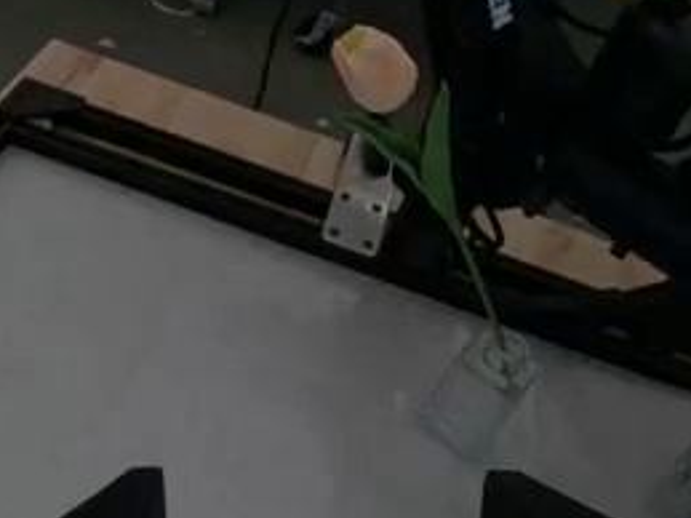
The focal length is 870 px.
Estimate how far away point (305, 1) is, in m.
2.881
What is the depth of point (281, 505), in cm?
56.8
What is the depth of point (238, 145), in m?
0.814
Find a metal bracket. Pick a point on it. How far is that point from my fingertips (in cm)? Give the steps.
Where the fingertips would meet: pixel (334, 516), depth ≈ 11.0 cm
Metal bracket: pixel (369, 196), depth ≈ 77.2 cm
Ahead = object depth − fingertip depth = 77.2 − 11.0 = 66.2 cm
Right of the fingertips ≈ 9.3 cm
Down from the fingertips ≈ -17.0 cm
Distance = √(ahead² + right² + down²) = √(66.2² + 9.3² + (-17.0)²) = 69.0 cm
